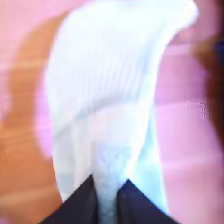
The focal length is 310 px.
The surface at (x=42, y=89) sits 22.7 cm from the camera.
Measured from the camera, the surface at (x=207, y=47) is 27.0 cm away.
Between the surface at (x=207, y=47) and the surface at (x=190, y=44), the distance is 1.7 cm.
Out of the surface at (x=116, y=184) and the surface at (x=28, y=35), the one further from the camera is the surface at (x=28, y=35).
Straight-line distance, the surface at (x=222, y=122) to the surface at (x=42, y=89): 15.5 cm.
